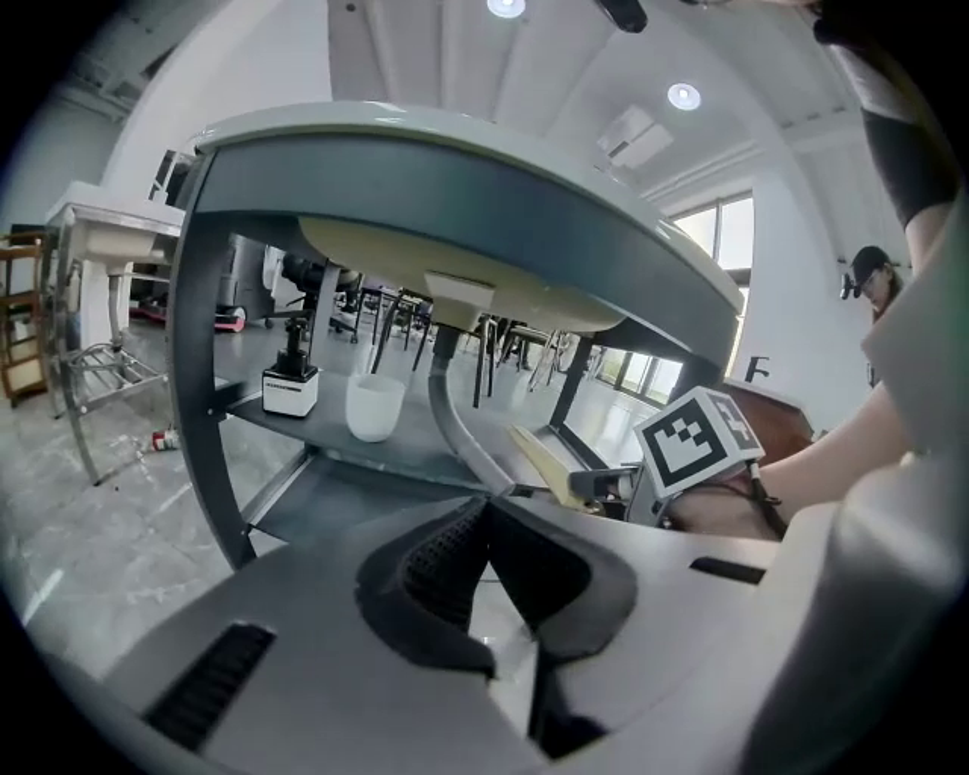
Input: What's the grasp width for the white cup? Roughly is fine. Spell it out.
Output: seven centimetres
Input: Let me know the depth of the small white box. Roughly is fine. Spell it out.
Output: twenty-six centimetres
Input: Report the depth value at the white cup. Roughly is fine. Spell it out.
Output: twenty-eight centimetres
